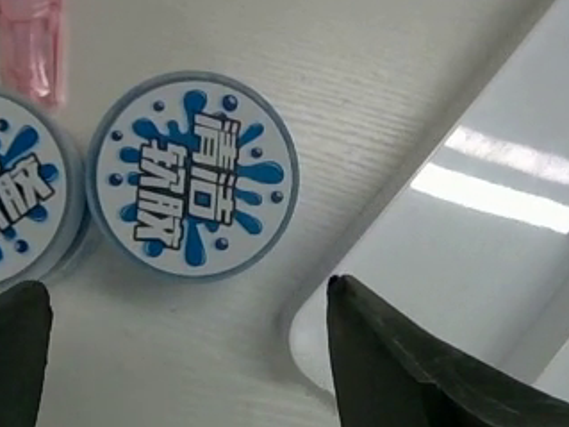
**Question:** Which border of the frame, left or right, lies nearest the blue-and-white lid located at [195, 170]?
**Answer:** Left.

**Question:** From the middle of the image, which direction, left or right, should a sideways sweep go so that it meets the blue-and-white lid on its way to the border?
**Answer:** Left.

